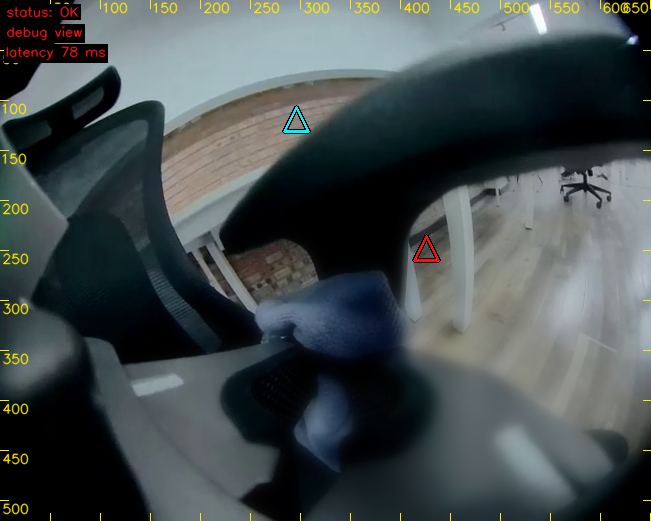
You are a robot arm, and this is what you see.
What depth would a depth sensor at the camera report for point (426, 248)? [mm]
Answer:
1103 millimeters
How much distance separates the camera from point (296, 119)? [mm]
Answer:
785 millimeters
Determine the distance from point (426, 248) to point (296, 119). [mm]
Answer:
1251 millimeters
